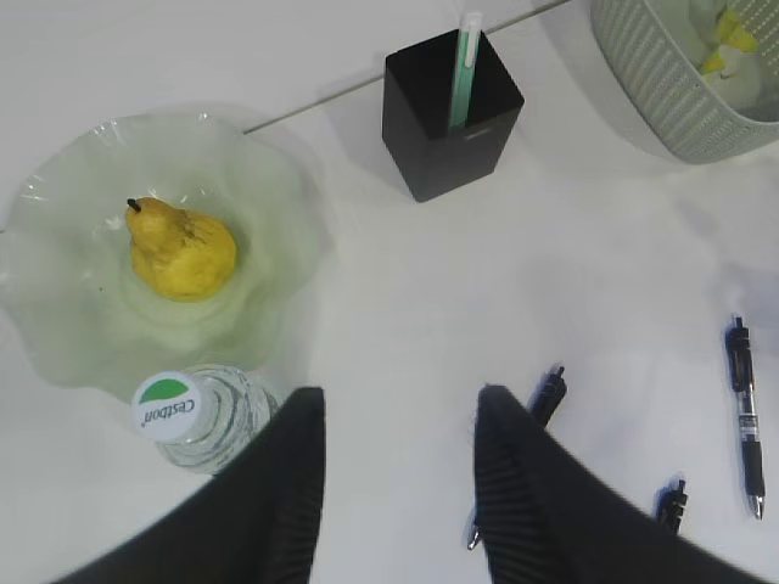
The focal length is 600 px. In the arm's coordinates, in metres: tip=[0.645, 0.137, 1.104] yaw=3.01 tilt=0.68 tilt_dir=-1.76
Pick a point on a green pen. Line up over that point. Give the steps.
Green pen: pixel (469, 37)
Going straight down, the gripper lands at: (372, 457)
Gap right in the image: about 0.060 m
Gap up in the image: about 0.280 m
Image right, in the arm's axes = (cos(yaw), sin(yaw)) = (cos(3.01), sin(3.01)) = (-0.991, 0.131)
Image up, in the arm's axes = (-sin(yaw), cos(yaw)) = (-0.131, -0.991)
Move = gap right * image right + gap up * image up = 0.060 * (-0.991, 0.131) + 0.280 * (-0.131, -0.991) = (-0.096, -0.270) m
Target = tip + move = (0.645, 0.137) + (-0.096, -0.270) = (0.549, -0.133) m
Length of the move = sqrt((-0.096)^2 + (-0.270)^2) = 0.287 m
Lined up before moving (within 0.02 m)? 0.287 >= 0.02, so no
